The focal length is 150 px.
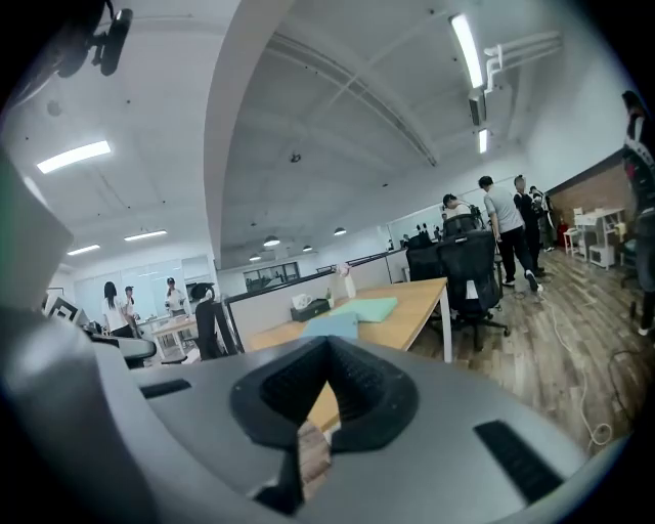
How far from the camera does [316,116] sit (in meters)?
2.132

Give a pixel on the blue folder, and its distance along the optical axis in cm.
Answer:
[331, 325], 63.1 cm

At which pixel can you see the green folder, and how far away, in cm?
(369, 306), 81.2 cm

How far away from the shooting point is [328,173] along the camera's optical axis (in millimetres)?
4104

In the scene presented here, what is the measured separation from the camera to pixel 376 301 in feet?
2.845

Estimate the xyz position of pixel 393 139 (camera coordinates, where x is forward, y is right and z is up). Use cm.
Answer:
(305.9, 161.5, 291.9)

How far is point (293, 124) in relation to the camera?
2199 millimetres

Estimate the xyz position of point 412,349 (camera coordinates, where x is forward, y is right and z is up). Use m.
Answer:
(1.331, 0.875, -0.933)

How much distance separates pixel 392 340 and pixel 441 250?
1.096 m

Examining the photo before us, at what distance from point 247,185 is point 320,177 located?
2.083 m

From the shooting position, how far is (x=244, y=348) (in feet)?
2.668

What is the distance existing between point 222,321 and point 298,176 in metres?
4.035

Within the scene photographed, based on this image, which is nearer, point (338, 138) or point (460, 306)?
point (460, 306)

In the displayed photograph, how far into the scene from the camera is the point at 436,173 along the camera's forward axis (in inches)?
163.03

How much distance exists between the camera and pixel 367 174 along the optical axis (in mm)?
4607

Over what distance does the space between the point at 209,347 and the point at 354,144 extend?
4.337 m

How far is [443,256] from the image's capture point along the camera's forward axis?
3.859 ft

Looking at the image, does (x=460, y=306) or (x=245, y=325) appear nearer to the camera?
(x=245, y=325)

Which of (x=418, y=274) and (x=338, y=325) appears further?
(x=418, y=274)
